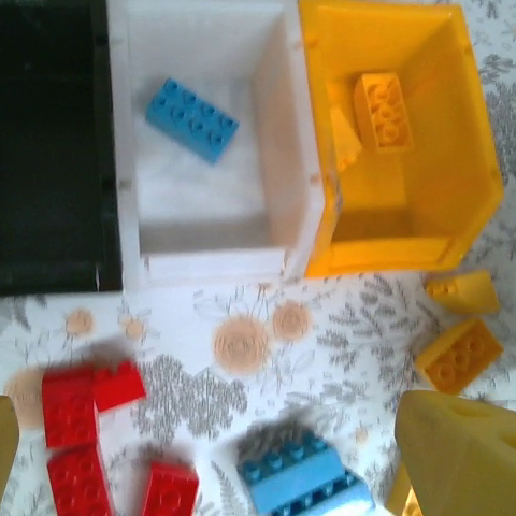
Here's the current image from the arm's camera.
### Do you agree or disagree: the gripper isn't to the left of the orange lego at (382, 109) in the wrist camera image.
Disagree

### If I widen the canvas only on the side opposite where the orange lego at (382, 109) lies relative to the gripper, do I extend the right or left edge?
Left

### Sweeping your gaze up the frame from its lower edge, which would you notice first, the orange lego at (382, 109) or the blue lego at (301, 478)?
The blue lego

